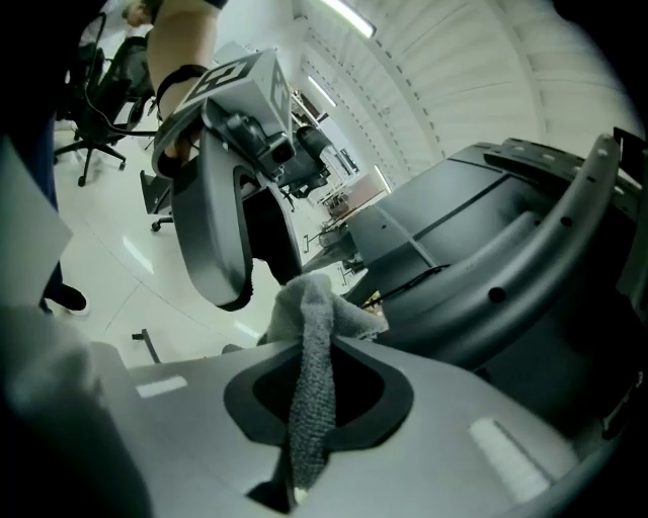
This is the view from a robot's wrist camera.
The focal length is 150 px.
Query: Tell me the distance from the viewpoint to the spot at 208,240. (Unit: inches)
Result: Its depth is about 2.1 in.
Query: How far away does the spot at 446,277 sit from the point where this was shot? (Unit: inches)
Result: I'd estimate 7.3 in.
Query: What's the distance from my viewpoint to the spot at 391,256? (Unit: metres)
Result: It's roughly 0.283 m from the lens.
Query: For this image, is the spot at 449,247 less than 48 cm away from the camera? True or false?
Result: True
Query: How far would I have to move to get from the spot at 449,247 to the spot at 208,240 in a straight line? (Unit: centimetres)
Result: ~33.2 cm
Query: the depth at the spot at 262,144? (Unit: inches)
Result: 4.0 in or so.
